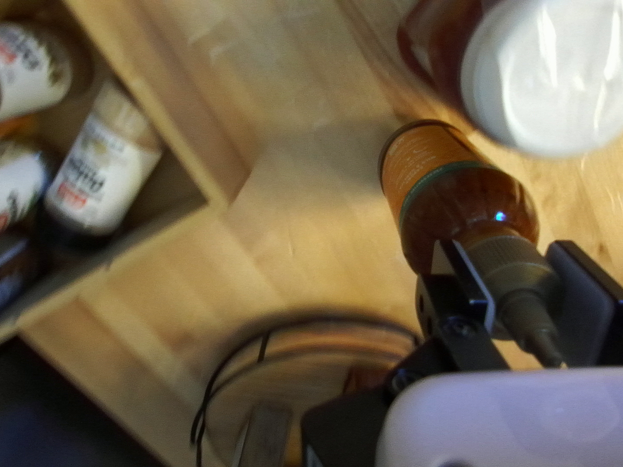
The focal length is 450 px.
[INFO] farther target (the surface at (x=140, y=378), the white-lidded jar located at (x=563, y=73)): The surface at (x=140, y=378).
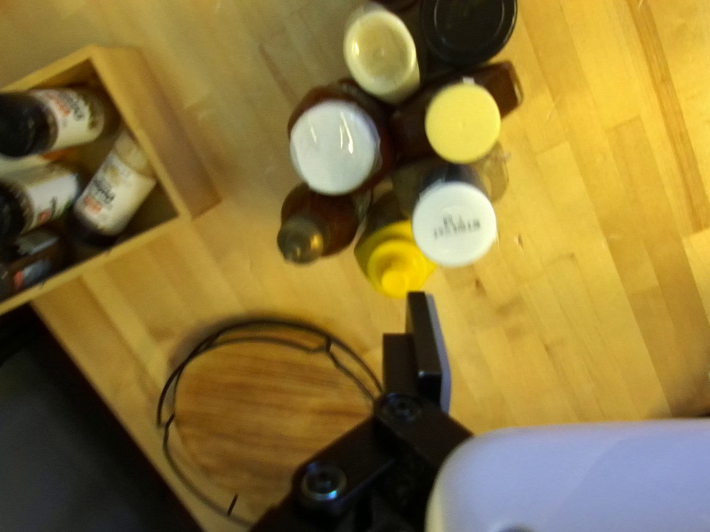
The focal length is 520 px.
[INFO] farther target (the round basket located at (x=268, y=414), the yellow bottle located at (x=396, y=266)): The round basket.
